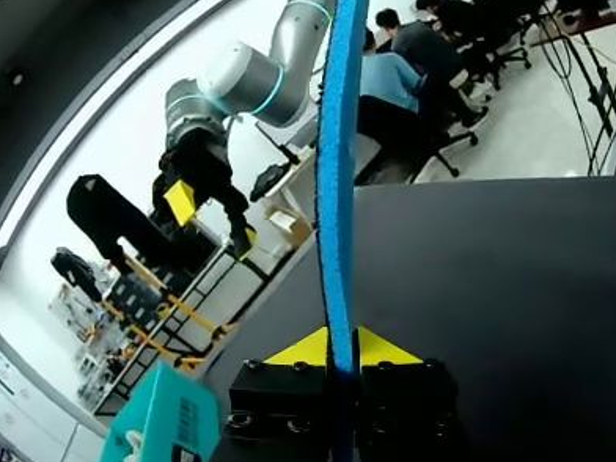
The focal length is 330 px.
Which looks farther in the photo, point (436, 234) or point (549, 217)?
point (436, 234)

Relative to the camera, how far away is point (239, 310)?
3255 millimetres

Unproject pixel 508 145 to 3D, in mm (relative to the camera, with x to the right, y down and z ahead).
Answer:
(1312, -550, 1848)

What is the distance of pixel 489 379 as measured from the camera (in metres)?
0.268

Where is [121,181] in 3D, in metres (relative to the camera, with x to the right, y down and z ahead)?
(-1.801, -0.431, 2.812)

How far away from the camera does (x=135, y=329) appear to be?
2.451 meters

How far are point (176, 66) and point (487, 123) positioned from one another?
2.897 metres

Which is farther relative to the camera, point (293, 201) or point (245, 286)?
point (245, 286)

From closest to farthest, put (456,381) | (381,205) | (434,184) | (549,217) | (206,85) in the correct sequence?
1. (456,381)
2. (549,217)
3. (206,85)
4. (434,184)
5. (381,205)

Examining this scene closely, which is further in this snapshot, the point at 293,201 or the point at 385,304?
the point at 293,201

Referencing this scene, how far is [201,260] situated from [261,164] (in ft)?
3.501

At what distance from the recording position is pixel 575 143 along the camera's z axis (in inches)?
51.18

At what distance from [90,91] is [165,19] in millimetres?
948

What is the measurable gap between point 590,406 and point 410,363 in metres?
0.227

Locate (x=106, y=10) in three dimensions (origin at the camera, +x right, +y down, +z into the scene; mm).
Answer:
(-1996, -1986, 2184)

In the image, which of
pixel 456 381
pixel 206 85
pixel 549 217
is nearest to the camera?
pixel 456 381

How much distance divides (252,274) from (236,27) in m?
2.505

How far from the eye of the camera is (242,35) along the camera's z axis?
290.0cm

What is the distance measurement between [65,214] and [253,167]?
2.051 m

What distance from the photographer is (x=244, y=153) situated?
120.05 inches

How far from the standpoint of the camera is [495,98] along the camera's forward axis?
8.005ft

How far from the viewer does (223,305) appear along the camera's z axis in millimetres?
3202

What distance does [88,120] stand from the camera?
250.0 centimetres
